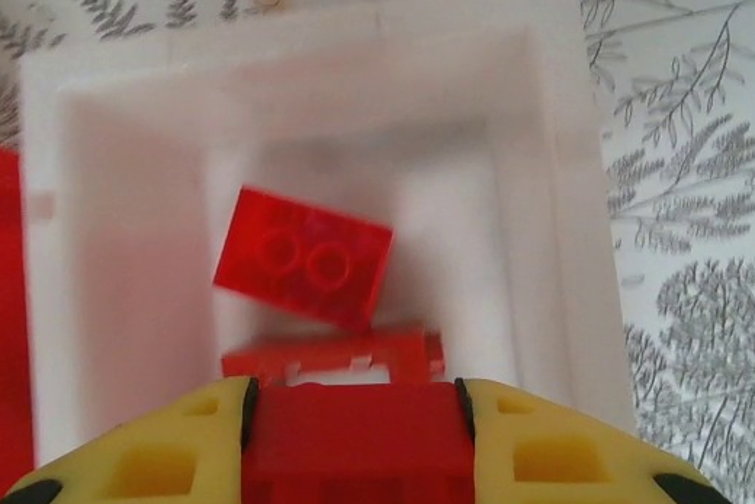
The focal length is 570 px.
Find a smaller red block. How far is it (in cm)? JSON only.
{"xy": [305, 257], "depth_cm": 16.4}
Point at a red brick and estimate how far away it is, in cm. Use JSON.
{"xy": [356, 472], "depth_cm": 6.4}
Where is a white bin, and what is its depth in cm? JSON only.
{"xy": [315, 44], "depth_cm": 11.8}
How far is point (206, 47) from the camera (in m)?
0.121
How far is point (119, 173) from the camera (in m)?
0.136
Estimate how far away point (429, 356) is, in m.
0.154
